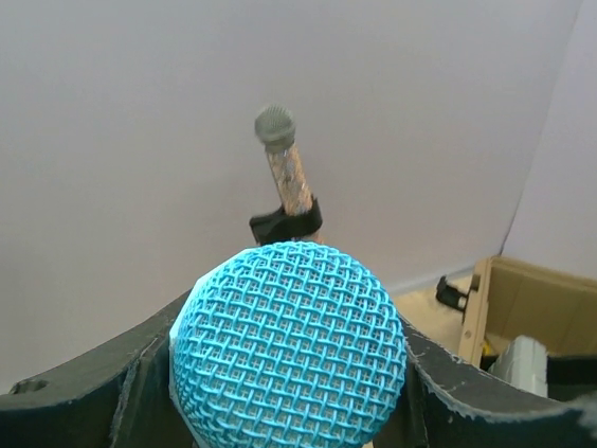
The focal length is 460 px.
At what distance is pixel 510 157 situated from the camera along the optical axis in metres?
0.937

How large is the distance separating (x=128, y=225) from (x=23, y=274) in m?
0.162

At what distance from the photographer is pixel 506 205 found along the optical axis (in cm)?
100.8

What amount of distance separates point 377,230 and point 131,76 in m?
0.517

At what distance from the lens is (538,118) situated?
0.911 m

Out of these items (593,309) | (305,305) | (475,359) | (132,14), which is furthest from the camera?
(593,309)

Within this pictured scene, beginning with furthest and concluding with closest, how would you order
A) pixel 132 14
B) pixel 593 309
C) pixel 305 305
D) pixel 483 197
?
1. pixel 483 197
2. pixel 593 309
3. pixel 132 14
4. pixel 305 305

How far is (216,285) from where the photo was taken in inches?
3.70

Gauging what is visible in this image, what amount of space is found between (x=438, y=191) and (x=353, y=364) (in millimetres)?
864

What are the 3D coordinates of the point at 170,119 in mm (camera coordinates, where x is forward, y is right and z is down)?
(635, -177, -145)

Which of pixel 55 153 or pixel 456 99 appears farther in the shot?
pixel 456 99

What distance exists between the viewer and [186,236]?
736mm

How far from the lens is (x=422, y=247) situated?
3.171 feet

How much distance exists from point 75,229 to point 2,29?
10.64 inches

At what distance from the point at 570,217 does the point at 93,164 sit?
2.892ft

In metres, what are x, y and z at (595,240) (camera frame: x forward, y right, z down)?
(0.861, 0.578, 0.033)

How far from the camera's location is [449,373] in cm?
8.9

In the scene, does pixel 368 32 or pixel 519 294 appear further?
pixel 519 294

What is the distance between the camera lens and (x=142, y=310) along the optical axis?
0.771 meters

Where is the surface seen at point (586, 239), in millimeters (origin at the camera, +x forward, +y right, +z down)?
(877, 571, 31)

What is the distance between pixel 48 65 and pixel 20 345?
1.434 feet

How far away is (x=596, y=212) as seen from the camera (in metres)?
0.848

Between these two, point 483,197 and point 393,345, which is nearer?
point 393,345
